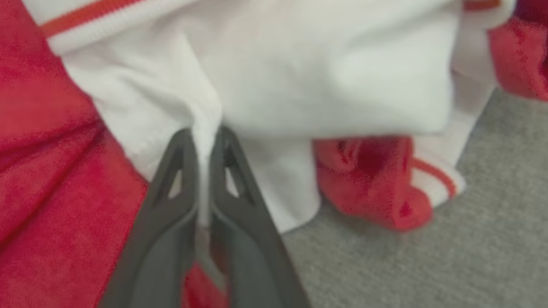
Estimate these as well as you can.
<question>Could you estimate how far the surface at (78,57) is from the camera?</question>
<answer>About 9.7cm</answer>
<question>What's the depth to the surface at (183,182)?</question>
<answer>About 8.6cm</answer>
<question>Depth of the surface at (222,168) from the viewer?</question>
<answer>About 9.1cm</answer>
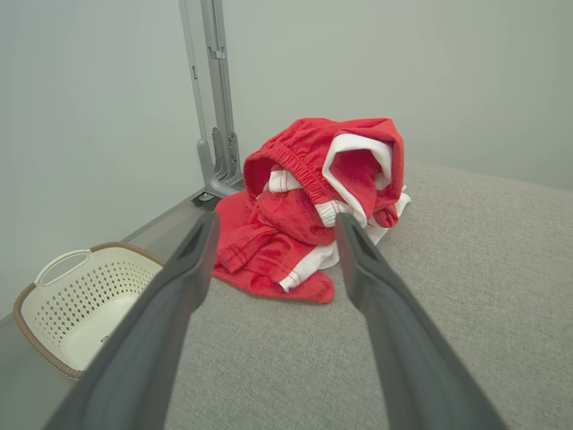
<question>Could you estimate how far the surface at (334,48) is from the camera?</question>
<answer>About 73.0cm</answer>
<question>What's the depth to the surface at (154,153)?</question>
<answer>About 77.0cm</answer>
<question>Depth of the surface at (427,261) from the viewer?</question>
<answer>About 29.8cm</answer>
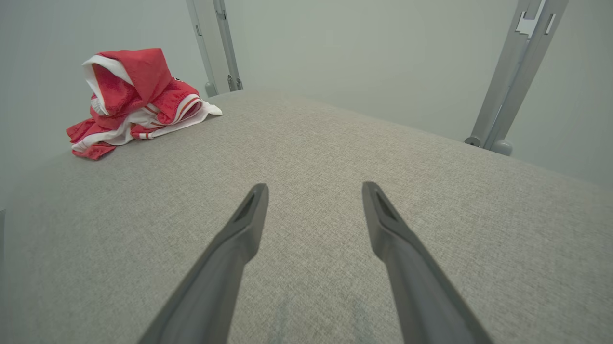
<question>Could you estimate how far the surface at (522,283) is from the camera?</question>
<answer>About 15.3cm</answer>
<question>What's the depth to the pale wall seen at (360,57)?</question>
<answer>About 67.0cm</answer>
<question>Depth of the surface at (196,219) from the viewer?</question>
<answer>About 22.3cm</answer>
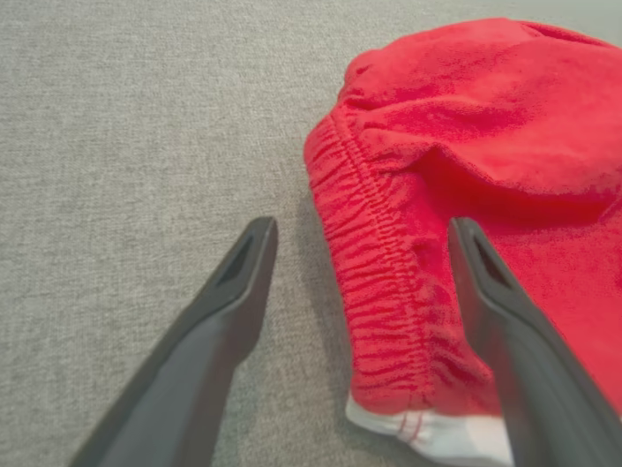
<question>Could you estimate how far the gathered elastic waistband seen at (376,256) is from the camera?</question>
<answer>About 11.1cm</answer>
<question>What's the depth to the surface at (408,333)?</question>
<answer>About 10.4cm</answer>
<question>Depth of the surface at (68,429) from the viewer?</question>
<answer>About 11.1cm</answer>
